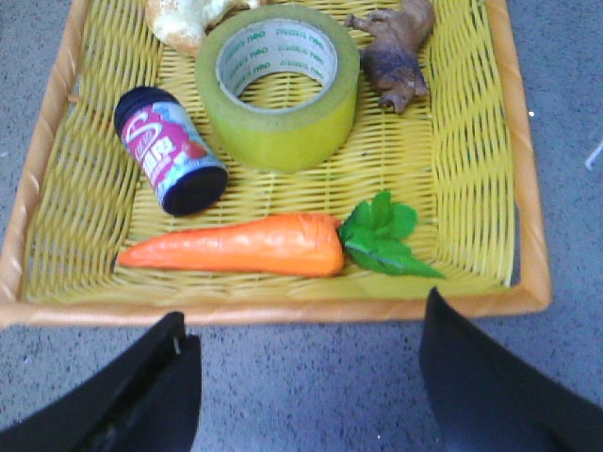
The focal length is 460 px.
The separation between the fingertips and the yellow basket at (455, 159) measures 8.9 in.
The straight-line distance between the gripper tips and the tape at (262, 41) is 10.9 in.
In the left-right direction, the dark can at (187, 176) is displaced from the claw by 2.8 in left.
For the fingertips to be even with the dark can at (187, 176), the arm must advance 6.8 in.
